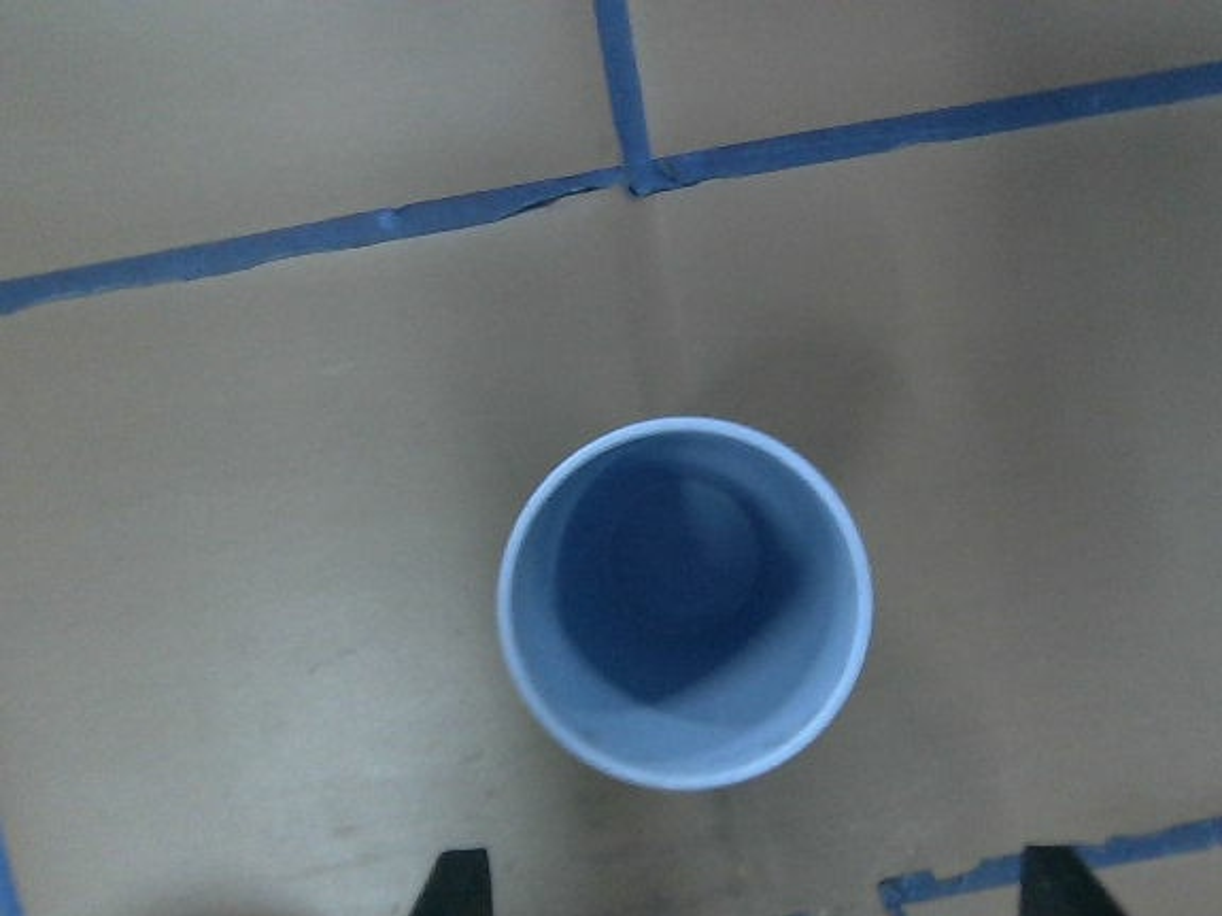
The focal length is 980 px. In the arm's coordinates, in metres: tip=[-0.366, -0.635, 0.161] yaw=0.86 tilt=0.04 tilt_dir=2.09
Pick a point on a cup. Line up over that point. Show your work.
Cup: at (687, 594)
Spot straight below the gripper: (743, 778)
Gap right in the image ≈ -0.010 m
Gap up in the image ≈ 0.022 m
Image right, in the arm's axes = (cos(yaw), sin(yaw)) = (cos(0.86), sin(0.86)) = (0.652, 0.758)
Image up, in the arm's axes = (-sin(yaw), cos(yaw)) = (-0.758, 0.652)
Move = gap right · image right + gap up · image up = -0.010 · (0.652, 0.758) + 0.022 · (-0.758, 0.652) = (-0.023, 0.007) m
Goal = tip + move = (-0.366, -0.635) + (-0.023, 0.007) = (-0.389, -0.628) m
Length of the move = √((-0.023)² + 0.007²) = 0.024 m
Lined up to begin with (within 0.02 m)? 0.024 ≥ 0.02, so no
